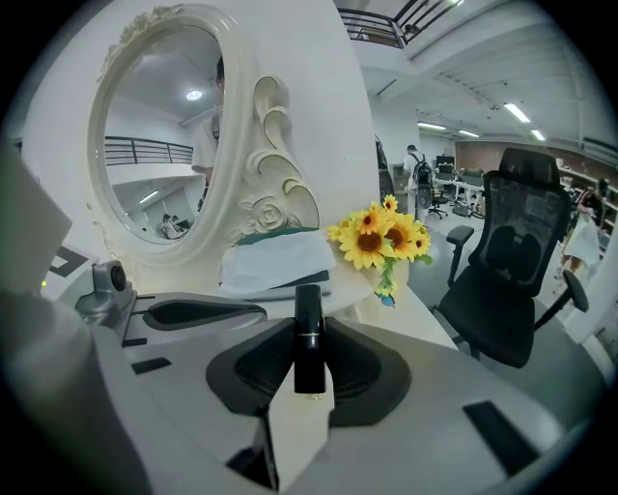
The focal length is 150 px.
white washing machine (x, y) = not in the image
black lipstick (x, y) = (x=307, y=318)
